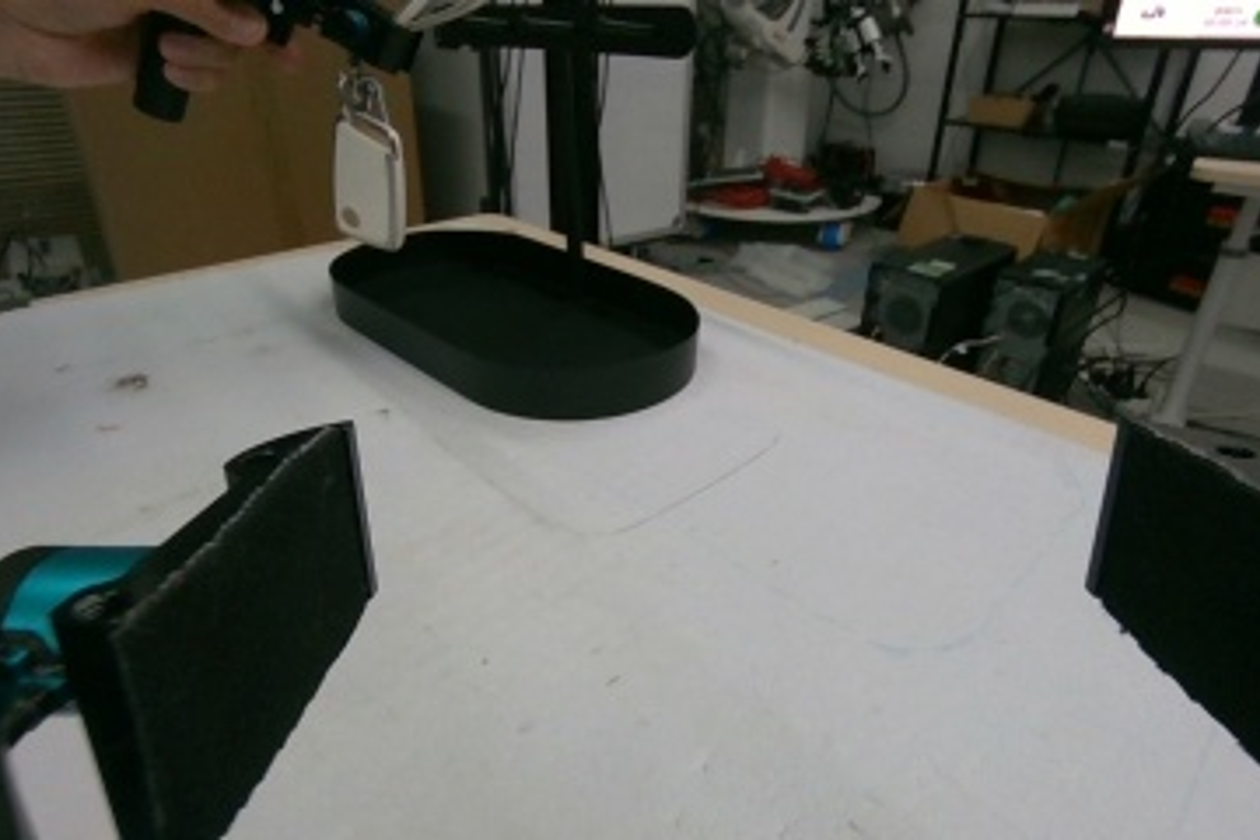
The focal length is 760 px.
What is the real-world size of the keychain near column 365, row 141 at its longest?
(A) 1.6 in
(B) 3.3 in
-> B
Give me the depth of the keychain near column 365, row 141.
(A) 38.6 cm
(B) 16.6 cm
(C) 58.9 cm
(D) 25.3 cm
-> A
